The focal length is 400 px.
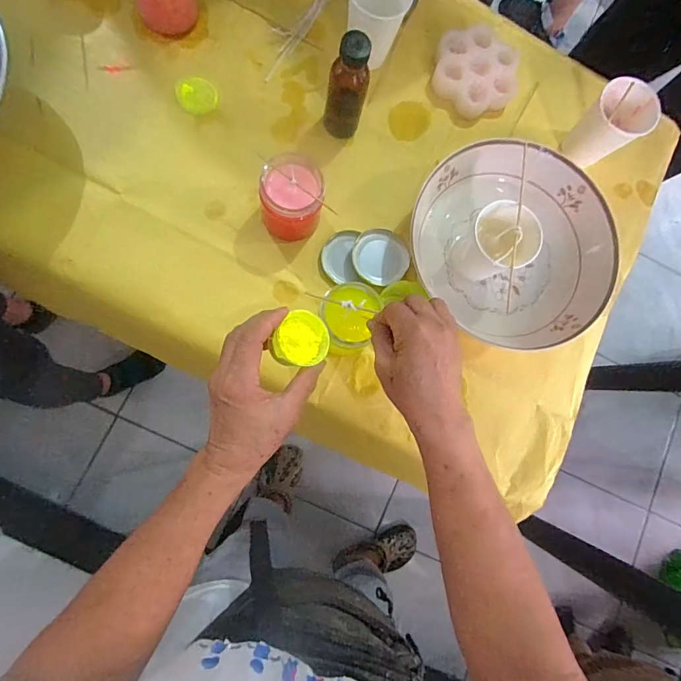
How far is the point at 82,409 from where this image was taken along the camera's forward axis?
3.266ft

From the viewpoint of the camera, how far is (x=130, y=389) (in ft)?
3.386

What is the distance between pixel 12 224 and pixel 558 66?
0.688 meters

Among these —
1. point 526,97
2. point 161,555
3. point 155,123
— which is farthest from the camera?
point 526,97

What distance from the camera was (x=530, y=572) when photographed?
30.6cm

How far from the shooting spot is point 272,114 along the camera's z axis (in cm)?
49.0

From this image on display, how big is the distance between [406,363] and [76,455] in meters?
0.994

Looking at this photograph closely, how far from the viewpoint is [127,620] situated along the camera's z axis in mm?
290

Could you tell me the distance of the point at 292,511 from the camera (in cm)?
103.1

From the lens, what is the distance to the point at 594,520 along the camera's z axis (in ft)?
3.755

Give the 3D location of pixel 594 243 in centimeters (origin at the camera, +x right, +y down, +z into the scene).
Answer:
(29.8, -11.4, 47.3)

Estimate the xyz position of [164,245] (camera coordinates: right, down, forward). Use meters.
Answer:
(-0.198, -0.108, 0.456)

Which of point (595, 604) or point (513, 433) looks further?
point (595, 604)

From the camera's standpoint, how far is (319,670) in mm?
348

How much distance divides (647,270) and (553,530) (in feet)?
2.577

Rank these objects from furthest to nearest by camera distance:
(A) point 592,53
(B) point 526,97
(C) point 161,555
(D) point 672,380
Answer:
(D) point 672,380, (A) point 592,53, (B) point 526,97, (C) point 161,555

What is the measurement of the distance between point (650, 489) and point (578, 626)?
428 millimetres

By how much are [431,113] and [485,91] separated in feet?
0.232

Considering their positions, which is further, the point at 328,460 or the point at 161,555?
the point at 328,460

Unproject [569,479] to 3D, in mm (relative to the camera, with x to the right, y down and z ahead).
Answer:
(669, 407, 1182)

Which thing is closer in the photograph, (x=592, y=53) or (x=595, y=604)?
(x=592, y=53)

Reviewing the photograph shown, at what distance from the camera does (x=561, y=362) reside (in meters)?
0.499

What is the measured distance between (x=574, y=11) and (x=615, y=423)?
1.190 metres
